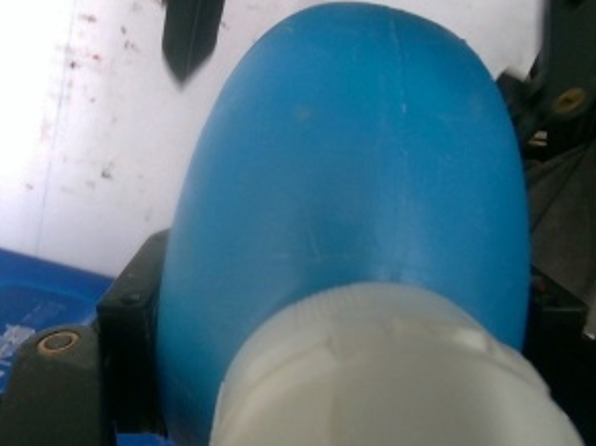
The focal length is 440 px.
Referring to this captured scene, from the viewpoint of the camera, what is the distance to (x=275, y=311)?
0.072 m

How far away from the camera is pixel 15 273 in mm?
300

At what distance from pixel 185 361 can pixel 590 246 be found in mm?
446

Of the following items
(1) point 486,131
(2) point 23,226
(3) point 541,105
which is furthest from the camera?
(2) point 23,226

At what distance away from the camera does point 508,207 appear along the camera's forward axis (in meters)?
0.081

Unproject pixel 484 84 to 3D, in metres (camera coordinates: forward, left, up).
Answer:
(0.086, -0.035, 0.026)

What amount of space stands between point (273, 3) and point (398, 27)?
0.746 feet

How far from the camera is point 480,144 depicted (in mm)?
80

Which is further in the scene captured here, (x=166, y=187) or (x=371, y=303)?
(x=166, y=187)

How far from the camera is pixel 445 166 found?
3.03 inches

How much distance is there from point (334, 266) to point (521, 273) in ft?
0.119

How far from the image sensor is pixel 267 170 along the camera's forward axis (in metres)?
0.077

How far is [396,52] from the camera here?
0.082 m

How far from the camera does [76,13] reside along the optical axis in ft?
0.916

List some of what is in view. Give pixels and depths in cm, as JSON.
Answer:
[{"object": "white cap", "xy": [390, 391], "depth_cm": 5.3}]

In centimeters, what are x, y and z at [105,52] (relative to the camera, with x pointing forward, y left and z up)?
(28.8, 12.8, 11.4)

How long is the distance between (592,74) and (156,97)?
0.259 m

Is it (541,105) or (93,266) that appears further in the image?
(93,266)
